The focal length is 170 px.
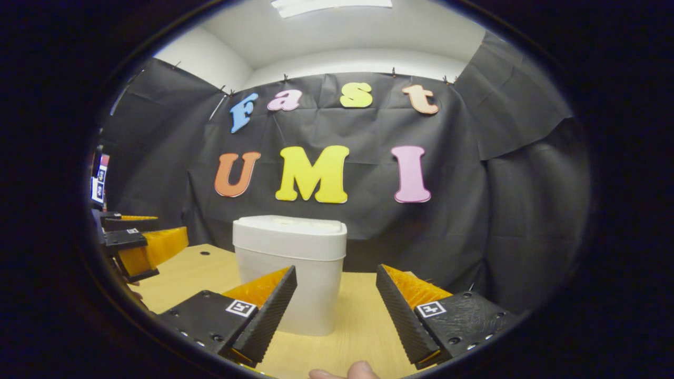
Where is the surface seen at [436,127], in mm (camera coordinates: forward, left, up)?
(692, -502, 398)

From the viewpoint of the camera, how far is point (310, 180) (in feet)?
2.591

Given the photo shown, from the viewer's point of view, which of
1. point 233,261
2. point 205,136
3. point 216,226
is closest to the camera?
point 233,261

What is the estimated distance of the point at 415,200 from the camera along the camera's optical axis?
2.225 feet

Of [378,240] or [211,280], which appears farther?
[378,240]

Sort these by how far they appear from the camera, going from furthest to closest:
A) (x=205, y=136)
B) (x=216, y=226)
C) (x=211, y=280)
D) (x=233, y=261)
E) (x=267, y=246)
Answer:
1. (x=205, y=136)
2. (x=216, y=226)
3. (x=233, y=261)
4. (x=211, y=280)
5. (x=267, y=246)

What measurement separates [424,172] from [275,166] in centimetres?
74.6

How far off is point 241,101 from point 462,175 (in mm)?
1594

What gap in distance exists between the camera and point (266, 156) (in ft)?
2.768

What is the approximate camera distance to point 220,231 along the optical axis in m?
0.785

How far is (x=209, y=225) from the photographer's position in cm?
79.6

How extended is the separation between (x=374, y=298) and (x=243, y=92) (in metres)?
1.768

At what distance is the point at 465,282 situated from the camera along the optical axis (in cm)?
56.5

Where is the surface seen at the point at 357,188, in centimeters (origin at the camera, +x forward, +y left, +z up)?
(75.5, -8.1, 3.6)

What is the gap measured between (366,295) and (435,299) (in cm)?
51.0

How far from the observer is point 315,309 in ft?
0.767

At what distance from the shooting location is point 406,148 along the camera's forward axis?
2.373 feet

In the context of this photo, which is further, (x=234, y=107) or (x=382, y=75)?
(x=234, y=107)

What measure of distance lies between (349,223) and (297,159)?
0.442 meters

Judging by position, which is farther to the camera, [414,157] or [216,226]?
[216,226]

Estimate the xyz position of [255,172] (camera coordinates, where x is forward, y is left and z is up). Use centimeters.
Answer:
(83.3, 46.4, 14.5)

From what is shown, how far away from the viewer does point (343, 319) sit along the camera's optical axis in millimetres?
335

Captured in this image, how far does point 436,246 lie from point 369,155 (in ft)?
1.919
